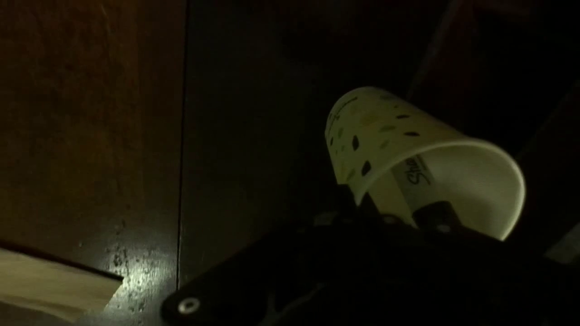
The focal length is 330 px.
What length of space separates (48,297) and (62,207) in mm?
178

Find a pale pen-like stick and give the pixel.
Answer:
(414, 181)

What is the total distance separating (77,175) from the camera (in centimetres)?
34.4

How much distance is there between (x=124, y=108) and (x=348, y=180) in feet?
0.78

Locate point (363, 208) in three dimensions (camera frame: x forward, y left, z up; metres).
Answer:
(0.142, -0.030, -0.019)

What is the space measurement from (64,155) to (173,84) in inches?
5.32

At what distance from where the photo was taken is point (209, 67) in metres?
0.30

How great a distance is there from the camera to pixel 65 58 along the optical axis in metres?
0.27

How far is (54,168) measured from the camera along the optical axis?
335 millimetres

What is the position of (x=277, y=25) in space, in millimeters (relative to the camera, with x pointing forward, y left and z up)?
(284, 13, 119)

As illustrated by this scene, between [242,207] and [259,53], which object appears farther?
[242,207]

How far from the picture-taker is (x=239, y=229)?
1.436 feet

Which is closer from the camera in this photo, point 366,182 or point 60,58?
point 366,182

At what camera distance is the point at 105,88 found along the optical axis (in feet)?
0.96

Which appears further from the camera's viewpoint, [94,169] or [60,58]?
[94,169]

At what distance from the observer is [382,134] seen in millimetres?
167

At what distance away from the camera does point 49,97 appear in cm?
29.0

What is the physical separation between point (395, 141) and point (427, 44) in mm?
211
